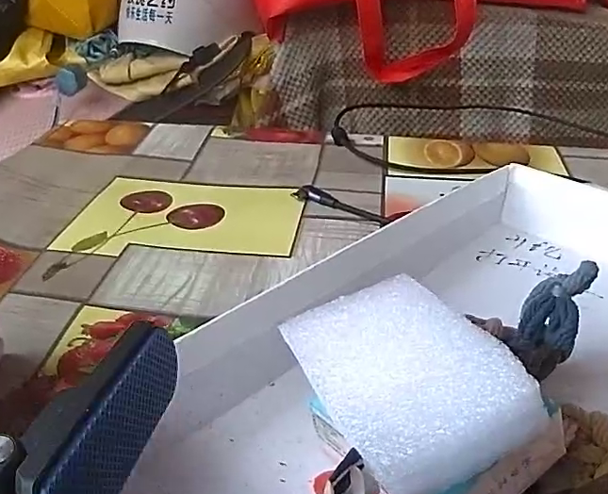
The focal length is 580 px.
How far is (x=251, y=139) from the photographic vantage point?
520mm

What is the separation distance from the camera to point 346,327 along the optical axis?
18.8cm

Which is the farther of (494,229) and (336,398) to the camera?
(494,229)

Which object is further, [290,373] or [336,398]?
[290,373]

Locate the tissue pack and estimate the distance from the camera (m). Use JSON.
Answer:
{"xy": [489, 485], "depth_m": 0.146}

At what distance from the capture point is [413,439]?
145mm

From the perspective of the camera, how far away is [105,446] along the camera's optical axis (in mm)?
89

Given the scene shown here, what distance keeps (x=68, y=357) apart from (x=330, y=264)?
13.5 centimetres

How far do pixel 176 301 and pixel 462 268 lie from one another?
157mm

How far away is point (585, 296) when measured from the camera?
287 mm

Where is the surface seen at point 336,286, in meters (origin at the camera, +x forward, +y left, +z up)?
(0.256, -0.014, -0.017)

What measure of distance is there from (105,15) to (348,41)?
0.37m

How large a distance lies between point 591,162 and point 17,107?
728mm

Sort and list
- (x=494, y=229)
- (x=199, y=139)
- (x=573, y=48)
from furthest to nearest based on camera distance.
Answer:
(x=573, y=48) > (x=199, y=139) > (x=494, y=229)

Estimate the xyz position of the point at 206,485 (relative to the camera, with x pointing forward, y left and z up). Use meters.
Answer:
(0.192, 0.037, -0.084)

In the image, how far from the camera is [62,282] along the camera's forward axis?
31.6 centimetres

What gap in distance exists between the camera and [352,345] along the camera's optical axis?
0.588 ft

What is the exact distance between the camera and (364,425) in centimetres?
15.0
